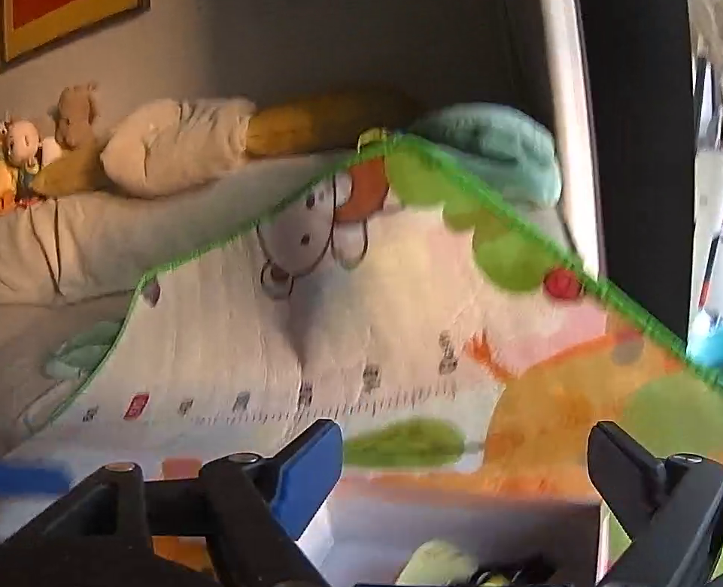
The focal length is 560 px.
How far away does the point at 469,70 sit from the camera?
50.54 inches

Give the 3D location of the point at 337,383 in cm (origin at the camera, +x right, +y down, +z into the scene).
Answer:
(-3.2, 11.4, 70.8)

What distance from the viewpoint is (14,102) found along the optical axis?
163.1 cm

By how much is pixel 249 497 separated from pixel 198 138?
49.26 inches

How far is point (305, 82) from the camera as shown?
1397mm

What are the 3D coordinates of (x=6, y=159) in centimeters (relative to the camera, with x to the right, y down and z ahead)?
(-120.6, -43.3, 156.1)

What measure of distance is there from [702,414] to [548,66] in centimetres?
60.1

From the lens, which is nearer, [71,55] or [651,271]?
[651,271]

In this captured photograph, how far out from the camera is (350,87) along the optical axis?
53.90 inches

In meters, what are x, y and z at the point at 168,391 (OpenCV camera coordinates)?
(-0.303, 0.148, 0.829)

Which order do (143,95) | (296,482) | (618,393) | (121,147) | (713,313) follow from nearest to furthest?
(296,482) < (618,393) < (121,147) < (143,95) < (713,313)

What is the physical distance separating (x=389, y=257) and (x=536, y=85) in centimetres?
48.1

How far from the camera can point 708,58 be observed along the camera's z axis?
120.2 cm

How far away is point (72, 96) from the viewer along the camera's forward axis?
59.73 inches

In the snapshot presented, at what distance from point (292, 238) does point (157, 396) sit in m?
0.339

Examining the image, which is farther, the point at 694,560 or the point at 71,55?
the point at 71,55

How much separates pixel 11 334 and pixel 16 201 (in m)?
0.565

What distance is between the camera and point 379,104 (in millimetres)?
1208

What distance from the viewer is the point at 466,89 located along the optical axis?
129.4cm

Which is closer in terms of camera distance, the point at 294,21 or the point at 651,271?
the point at 651,271

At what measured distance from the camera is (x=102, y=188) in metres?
1.407

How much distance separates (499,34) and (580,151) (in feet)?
1.443

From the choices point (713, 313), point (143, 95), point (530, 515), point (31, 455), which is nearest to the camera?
point (530, 515)
